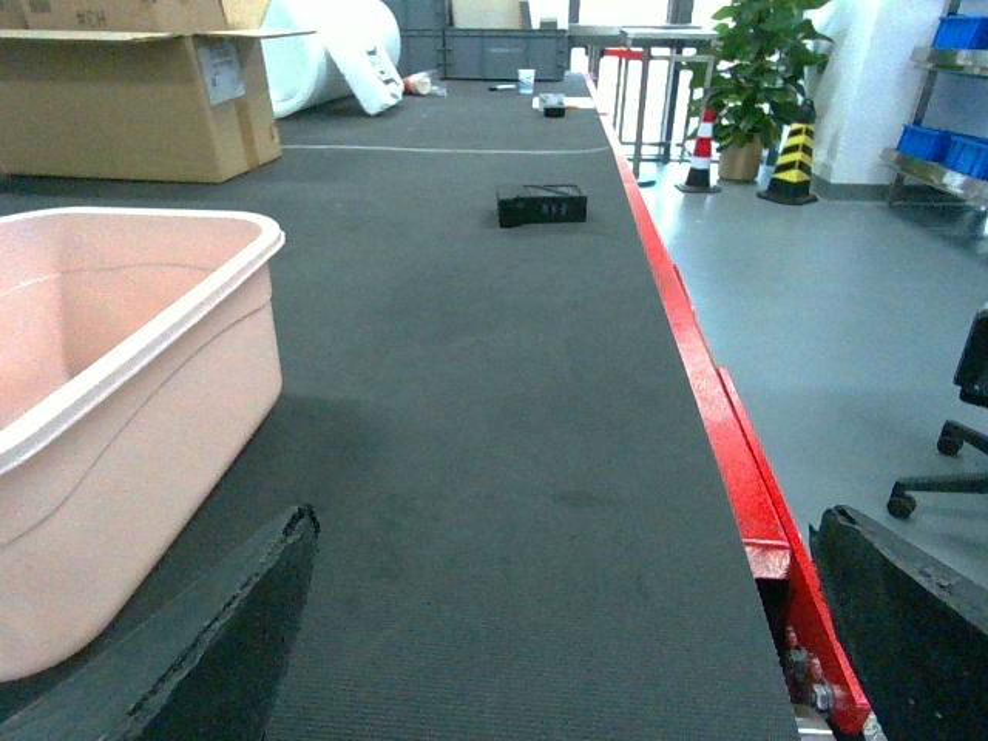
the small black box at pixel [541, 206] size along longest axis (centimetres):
14
